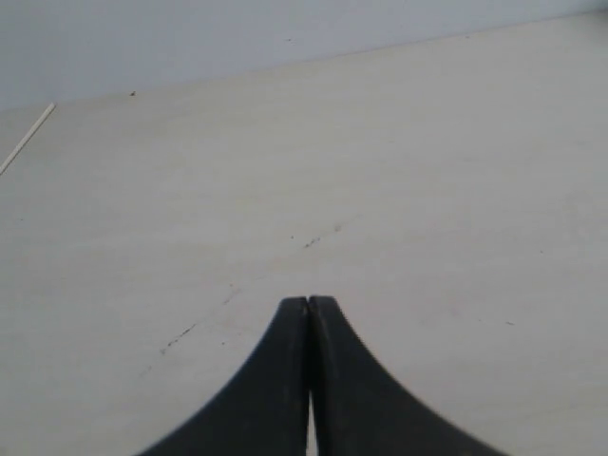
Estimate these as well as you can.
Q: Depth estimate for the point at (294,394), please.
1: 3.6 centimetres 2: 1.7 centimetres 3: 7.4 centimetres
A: 3
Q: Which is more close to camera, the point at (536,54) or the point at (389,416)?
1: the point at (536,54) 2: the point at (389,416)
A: 2
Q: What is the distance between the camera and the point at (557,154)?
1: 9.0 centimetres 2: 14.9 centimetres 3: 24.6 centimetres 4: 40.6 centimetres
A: 4
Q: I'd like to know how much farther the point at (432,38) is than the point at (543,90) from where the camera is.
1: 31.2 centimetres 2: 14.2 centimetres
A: 2
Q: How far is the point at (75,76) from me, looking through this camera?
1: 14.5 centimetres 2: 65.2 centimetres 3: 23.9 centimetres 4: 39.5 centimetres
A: 2
